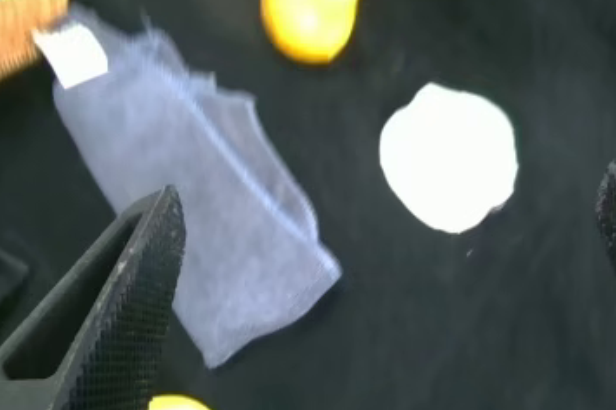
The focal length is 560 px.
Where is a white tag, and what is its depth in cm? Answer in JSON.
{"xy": [72, 51], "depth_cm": 29.7}
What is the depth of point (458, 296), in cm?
39.2
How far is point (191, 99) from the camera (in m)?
0.324
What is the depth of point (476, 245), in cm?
41.8
